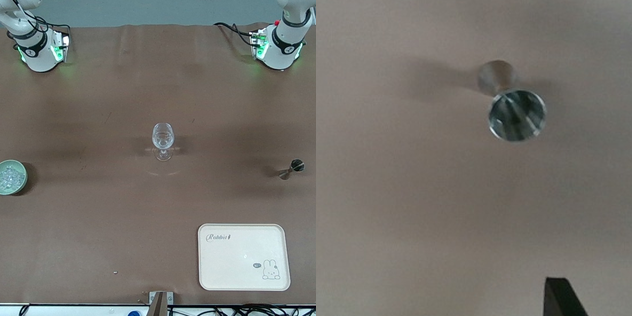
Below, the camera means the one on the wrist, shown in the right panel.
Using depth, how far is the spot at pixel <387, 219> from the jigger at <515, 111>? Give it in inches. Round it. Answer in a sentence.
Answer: It's about 10 inches.
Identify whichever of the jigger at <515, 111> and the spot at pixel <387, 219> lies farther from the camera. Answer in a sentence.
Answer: My answer is the spot at pixel <387, 219>.
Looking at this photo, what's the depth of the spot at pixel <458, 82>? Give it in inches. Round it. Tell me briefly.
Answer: Close to 18 inches.
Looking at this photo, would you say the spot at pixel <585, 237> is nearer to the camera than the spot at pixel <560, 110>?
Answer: No
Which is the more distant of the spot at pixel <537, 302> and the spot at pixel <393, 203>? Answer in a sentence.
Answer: That would be the spot at pixel <537, 302>.
